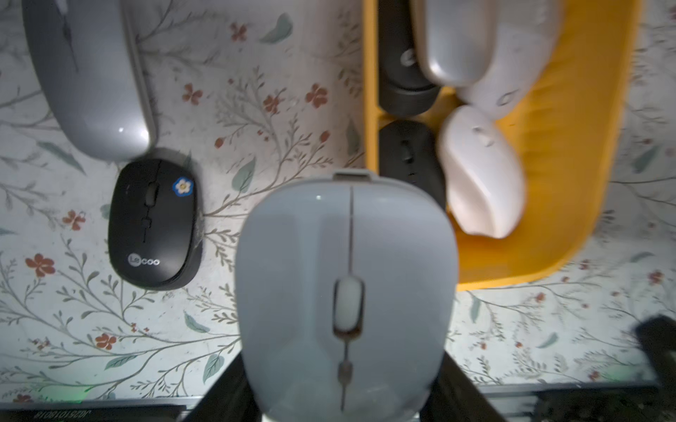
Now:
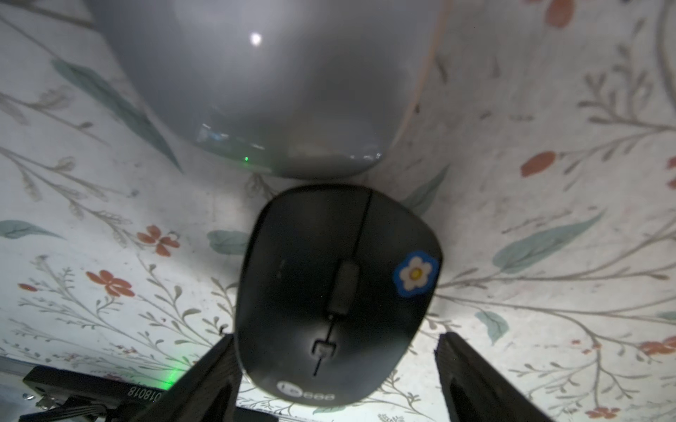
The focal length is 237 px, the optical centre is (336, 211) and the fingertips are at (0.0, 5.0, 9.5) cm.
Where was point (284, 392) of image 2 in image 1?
[131, 264]
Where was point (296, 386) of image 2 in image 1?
[137, 254]
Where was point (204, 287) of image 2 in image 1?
[100, 249]
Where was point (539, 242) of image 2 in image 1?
[243, 174]
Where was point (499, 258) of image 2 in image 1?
[234, 186]
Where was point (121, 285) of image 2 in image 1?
[47, 264]
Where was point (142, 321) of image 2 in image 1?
[58, 298]
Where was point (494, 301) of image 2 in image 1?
[248, 212]
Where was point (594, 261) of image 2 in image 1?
[270, 177]
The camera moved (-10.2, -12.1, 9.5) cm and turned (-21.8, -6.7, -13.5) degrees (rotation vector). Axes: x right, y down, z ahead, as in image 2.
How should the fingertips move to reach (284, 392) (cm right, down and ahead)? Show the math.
Same point in image 1: (131, 264)
Lens distortion: small
Without the rotation = (131, 264) rotated by (21.8, 6.7, 13.5) degrees = (175, 129)
Disparity in y = 129 − 392 = -263 px
Pixels from centre = 129 − 211 = -82 px
Depth = (focal length × move down − pixels from centre × move ahead) ÷ disparity = (237 × (-12.1) − (-82) × 9.5) ÷ (-263) = (-2867.7 − (-779)) ÷ (-263) = -2088.7 ÷ (-263) = 7.9 cm
Right of the camera ≈ -1.8 cm
Down from the camera ≈ 5.7 cm
From the fingertips = (right, down, depth) − fingertips = (-1.8, 5.7, 7.9) − (0.0, 5.0, 9.5) = (-1.8, 0.7, -1.6) cm
Is that point where the fingertips would close? yes
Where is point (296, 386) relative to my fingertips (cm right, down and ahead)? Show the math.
Same point in image 1: (137, 254)
Lens distortion: small
Without the rotation = (137, 254) rotated by (21.8, 6.7, 13.5) degrees = (180, 121)
Disparity in y = 121 − 386 = -265 px
Pixels from centre = 121 − 211 = -90 px
Depth = (focal length × move down − pixels from centre × move ahead) ÷ disparity = (237 × (-12.1) − (-90) × 9.5) ÷ (-265) = (-2867.7 − (-855)) ÷ (-265) = -2012.7 ÷ (-265) = 7.6 cm
Right of the camera ≈ -1.3 cm
Down from the camera ≈ 5.3 cm
From the fingertips = (right, down, depth) − fingertips = (-1.3, 5.3, 7.6) − (0.0, 5.0, 9.5) = (-1.3, 0.3, -1.9) cm
Is that point where the fingertips would close? yes
